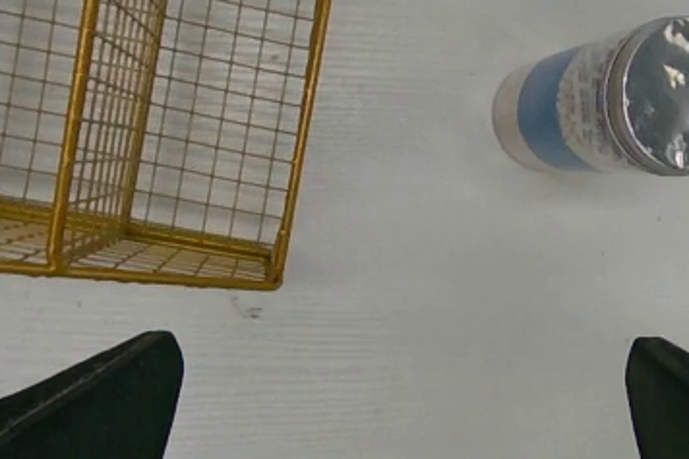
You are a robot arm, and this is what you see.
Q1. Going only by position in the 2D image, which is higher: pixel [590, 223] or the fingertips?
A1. In the 2D image, pixel [590, 223] appears higher than the fingertips.

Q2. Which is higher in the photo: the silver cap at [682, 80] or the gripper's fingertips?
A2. In the photo, the silver cap at [682, 80] appears higher than the gripper's fingertips.

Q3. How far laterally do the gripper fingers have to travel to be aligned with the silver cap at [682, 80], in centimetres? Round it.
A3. About 9 centimetres to the right.

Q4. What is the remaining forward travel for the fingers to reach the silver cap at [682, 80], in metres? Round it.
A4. 0.14 metres along the approach axis.

